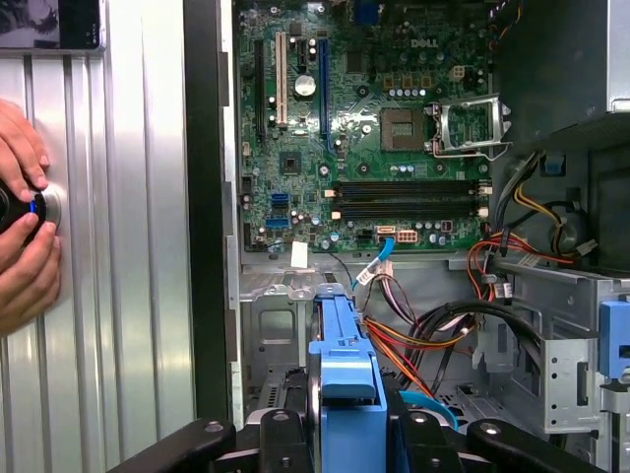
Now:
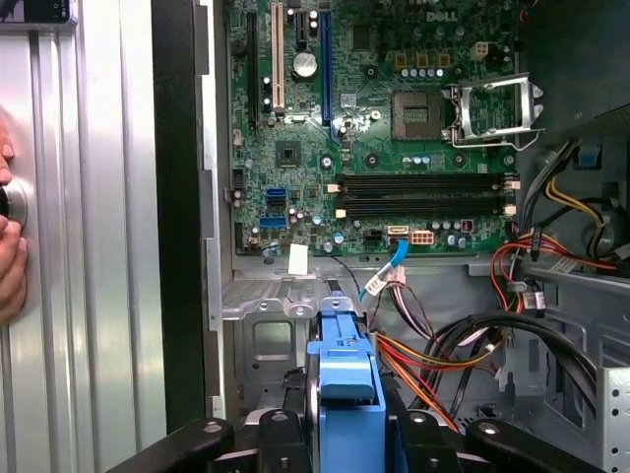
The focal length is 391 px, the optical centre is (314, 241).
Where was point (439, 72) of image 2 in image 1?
[422, 92]
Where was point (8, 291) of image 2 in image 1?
[45, 282]
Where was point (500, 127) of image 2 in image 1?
[475, 140]
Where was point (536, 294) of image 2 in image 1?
[504, 285]
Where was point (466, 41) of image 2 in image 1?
[445, 65]
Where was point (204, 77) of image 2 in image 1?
[225, 108]
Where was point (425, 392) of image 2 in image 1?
[408, 369]
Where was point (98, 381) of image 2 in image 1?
[123, 364]
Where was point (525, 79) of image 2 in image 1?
[495, 99]
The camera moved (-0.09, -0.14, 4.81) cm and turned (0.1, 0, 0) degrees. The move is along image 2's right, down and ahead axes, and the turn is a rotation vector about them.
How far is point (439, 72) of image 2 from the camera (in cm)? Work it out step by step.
Match in image 1: (422, 92)
Lens distortion: small
Without the rotation = (422, 92) rotated by (-0.1, 0, 0) degrees = (422, 93)
Shift in y = 93 - 72 = 21 px
Pixels from centre = 93 - 241 = -148 px
Depth = (focal length * move down - pixels from centre * move ahead) / shift = (391 * (-0.14) - (-148) * 4.81) / 21 = (-54.74 - (-711.88)) / 21 = 657.14 / 21 = 31.3 cm
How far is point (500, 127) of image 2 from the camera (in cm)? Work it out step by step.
Match in image 1: (475, 140)
Lens distortion: small
Without the rotation = (475, 140) rotated by (-0.1, 0, 0) degrees = (475, 141)
Shift in x = 475 - 500 = -25 px
Pixels from centre = 475 - 314 = 161 px
Depth = (focal length * move right - pixels from centre * move ahead) / shift = (391 * (-0.09) - 161 * 4.81) / (-25) = (-35.19 - 774.41) / (-25) = -809.6 / (-25) = 32.4 cm
